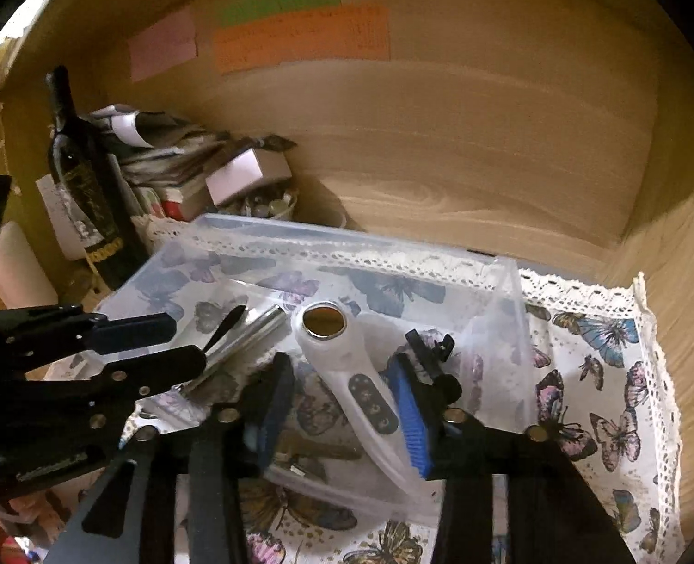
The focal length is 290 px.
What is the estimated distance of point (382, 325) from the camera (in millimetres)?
227

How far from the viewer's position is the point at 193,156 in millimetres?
245

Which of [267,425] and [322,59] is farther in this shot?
[322,59]

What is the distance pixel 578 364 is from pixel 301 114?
37.4 centimetres

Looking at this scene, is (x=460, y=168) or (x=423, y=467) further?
(x=460, y=168)

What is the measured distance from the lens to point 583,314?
0.215m

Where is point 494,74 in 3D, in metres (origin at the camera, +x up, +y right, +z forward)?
(0.201, 0.143, 0.193)

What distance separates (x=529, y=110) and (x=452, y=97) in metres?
0.082

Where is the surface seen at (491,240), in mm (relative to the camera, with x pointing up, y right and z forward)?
(52, 176, 312)

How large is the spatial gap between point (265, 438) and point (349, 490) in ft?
0.327

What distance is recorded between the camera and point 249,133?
1.003 ft

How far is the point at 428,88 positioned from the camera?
226 mm

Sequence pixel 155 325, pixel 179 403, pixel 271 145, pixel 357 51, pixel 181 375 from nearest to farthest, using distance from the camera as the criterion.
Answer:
pixel 181 375 < pixel 155 325 < pixel 179 403 < pixel 357 51 < pixel 271 145

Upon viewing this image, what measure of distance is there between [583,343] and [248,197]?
37.2 centimetres

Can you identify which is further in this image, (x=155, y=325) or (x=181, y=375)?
(x=155, y=325)

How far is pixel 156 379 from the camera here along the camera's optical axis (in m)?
0.097

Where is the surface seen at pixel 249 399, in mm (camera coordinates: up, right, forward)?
(-38, -32, 84)

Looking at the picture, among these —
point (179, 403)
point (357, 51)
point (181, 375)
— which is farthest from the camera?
point (357, 51)

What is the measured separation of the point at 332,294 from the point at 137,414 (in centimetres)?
19.7

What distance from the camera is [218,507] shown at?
0.137 ft

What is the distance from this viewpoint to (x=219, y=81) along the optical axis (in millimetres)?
261

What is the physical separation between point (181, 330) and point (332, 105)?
27.1cm

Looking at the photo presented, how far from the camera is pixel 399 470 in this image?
0.130 m
